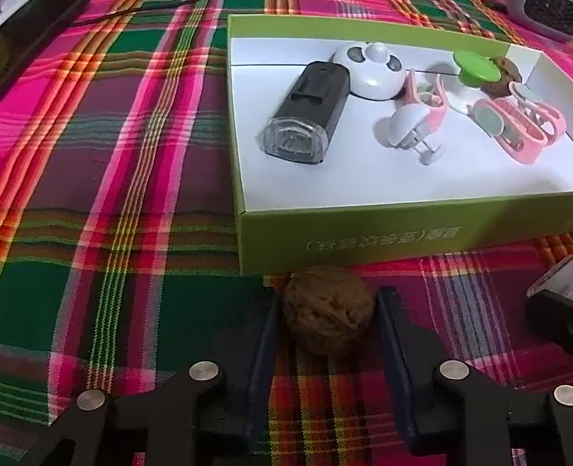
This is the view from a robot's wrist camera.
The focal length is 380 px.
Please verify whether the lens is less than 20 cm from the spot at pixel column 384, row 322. Yes
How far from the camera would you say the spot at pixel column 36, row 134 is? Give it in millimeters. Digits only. 172
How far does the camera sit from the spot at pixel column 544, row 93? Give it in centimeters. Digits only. 23.1
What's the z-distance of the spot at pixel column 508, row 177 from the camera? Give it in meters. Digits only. 0.181
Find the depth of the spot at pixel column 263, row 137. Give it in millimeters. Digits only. 163
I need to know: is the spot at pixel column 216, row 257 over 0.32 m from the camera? No
